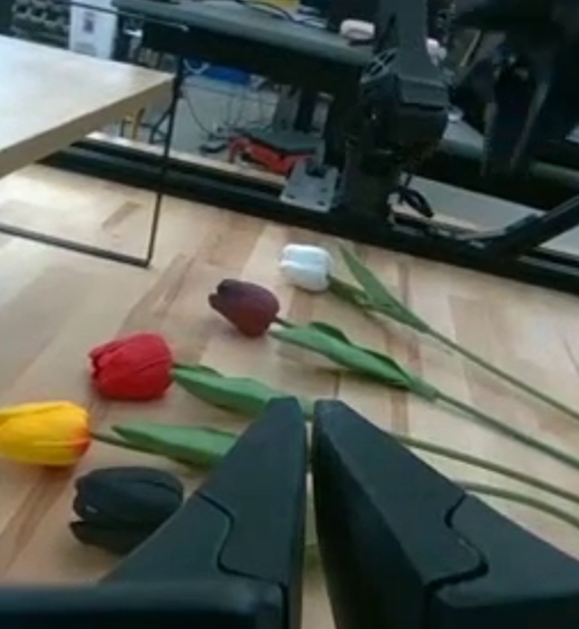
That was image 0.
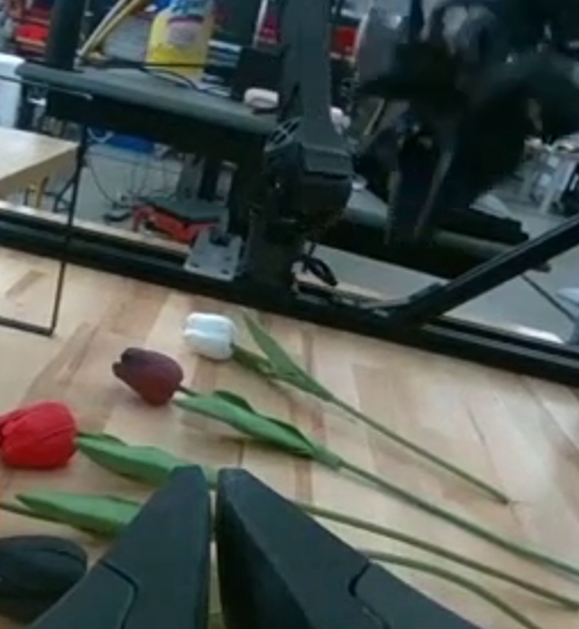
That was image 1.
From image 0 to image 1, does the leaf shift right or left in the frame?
Left
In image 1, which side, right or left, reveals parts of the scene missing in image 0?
Right
